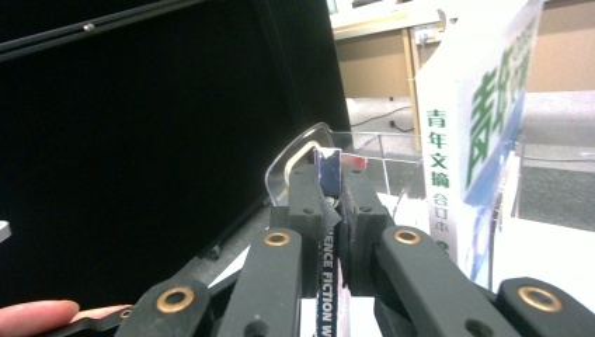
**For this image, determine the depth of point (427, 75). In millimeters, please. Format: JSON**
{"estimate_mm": 131}

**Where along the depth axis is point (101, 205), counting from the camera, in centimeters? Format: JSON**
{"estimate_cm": 97.3}

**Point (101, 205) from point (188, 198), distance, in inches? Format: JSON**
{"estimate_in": 11.9}

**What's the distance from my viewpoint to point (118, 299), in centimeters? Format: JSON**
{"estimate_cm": 105.0}

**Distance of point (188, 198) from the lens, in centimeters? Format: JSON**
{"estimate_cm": 119.6}

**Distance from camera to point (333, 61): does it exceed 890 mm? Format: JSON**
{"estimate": true}

